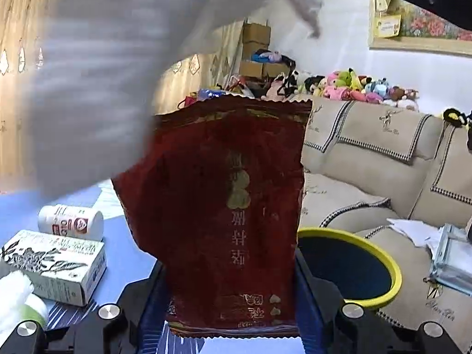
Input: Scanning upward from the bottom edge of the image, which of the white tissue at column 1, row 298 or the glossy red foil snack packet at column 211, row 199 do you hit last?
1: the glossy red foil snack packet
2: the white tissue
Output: 1: the glossy red foil snack packet
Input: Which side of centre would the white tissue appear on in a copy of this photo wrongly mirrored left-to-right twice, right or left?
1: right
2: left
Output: 2: left
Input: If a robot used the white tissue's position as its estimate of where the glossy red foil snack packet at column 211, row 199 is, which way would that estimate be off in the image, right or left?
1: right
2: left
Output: 2: left
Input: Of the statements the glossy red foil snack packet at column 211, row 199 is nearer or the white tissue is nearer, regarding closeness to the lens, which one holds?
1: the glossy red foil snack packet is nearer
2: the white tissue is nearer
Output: 1: the glossy red foil snack packet is nearer
